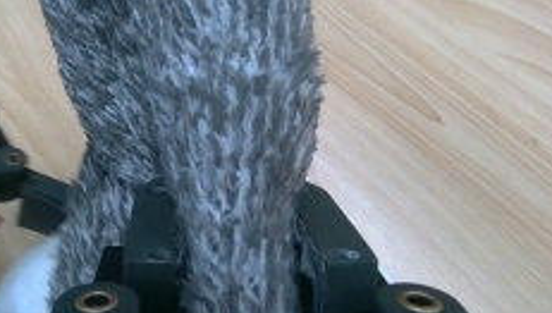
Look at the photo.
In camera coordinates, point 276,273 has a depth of 8.2 cm.
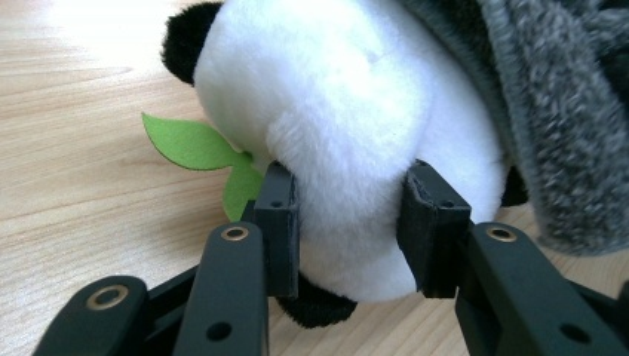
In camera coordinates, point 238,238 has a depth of 7.2 cm.
